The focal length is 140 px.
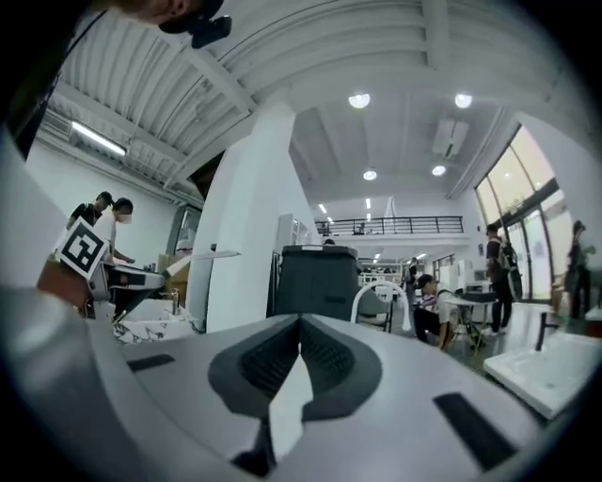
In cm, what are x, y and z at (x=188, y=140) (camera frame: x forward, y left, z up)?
(154.4, 173.9, 155.7)

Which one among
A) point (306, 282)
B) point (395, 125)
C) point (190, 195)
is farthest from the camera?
point (395, 125)

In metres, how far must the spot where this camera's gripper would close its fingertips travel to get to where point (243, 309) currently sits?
0.62

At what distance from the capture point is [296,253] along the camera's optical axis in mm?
934

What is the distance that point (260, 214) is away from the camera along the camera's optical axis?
72.3 cm

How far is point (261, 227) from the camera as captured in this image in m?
0.73

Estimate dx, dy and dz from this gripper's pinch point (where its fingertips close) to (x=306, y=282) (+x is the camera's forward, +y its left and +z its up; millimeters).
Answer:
(761, -31, -199)

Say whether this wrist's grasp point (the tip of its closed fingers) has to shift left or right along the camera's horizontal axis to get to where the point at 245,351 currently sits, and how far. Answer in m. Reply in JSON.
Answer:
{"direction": "left", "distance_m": 0.020}

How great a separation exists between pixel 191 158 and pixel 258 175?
77.46 inches

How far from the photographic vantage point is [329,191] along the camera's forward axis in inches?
227.36

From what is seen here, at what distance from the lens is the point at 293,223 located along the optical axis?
8.169 feet

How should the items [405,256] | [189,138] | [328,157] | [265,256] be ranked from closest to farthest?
[265,256]
[189,138]
[328,157]
[405,256]

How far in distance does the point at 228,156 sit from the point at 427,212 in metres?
6.69

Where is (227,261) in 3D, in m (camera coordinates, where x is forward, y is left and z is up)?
(0.624, 0.356, -0.088)

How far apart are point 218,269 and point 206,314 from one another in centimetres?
85.3

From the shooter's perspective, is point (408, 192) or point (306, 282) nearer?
point (306, 282)

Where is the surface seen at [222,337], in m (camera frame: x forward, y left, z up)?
(0.063, 0.044, -0.052)

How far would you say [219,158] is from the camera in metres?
1.74

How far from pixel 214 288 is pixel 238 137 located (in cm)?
168.0

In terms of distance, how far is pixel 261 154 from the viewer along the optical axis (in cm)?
73.7

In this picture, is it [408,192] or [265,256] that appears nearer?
[265,256]

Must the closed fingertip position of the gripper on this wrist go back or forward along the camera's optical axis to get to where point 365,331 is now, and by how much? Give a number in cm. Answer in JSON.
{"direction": "back", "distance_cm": 3.4}

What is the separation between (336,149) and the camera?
4.33 m

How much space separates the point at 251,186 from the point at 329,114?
4.37 meters

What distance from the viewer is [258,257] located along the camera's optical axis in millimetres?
708

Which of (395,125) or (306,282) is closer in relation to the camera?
(306,282)

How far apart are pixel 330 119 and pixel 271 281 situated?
15.244ft
